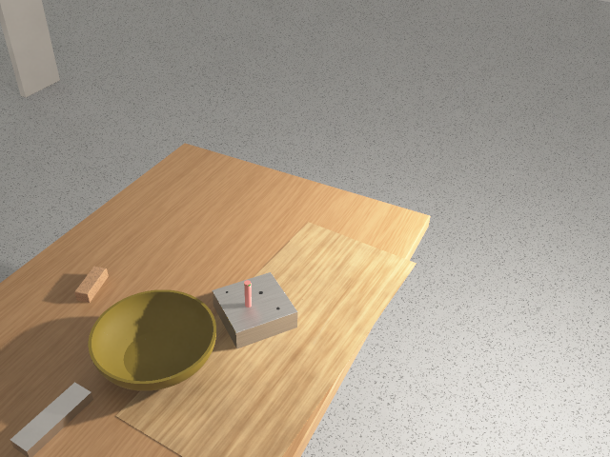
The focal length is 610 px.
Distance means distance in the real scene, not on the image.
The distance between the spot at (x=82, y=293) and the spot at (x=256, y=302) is 0.276 metres.
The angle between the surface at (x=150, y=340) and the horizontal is 0°.
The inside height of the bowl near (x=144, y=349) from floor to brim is 0.046 metres.
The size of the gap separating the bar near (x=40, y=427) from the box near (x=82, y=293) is 0.168 metres.
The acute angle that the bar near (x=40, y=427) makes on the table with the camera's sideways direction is 59°.
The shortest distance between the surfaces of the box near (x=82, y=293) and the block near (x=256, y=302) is 0.190 metres.
